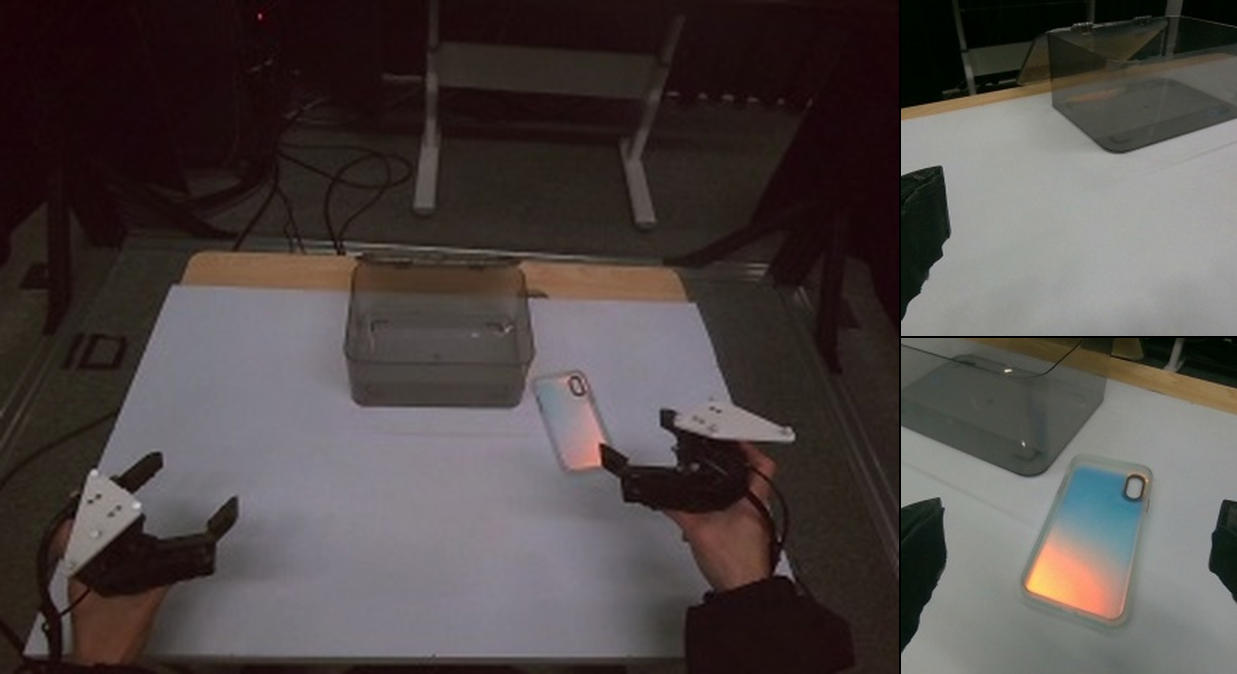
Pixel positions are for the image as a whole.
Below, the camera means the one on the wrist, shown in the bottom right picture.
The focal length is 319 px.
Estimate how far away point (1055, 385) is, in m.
0.237
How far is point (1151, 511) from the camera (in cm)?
26.5
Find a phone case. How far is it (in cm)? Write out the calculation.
Location: (1091, 538)
Edge pixels: (1041, 528), (1136, 547)
Apparent size = √((1136 − 1041)² + (547 − 528)²) = 97 px
Actual size ≈ 7.4 cm
Depth = focal length × actual size ÷ apparent size = 319 × 7.4 ÷ 97 = 24.3 cm
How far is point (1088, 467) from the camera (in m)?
0.298
